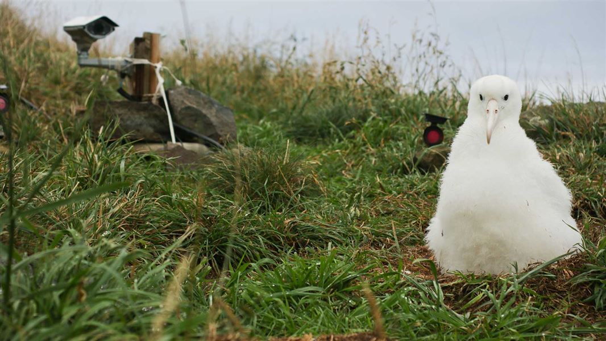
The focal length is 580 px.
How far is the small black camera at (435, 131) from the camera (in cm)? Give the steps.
Opposite edges: (429, 113), (429, 147)
True size ≈ 31.0 cm
Size in the image = 147 - 113 = 34 px
Distance = focal length × true size / size in the image = 580 × 31.0 / 34 = 528.8 cm
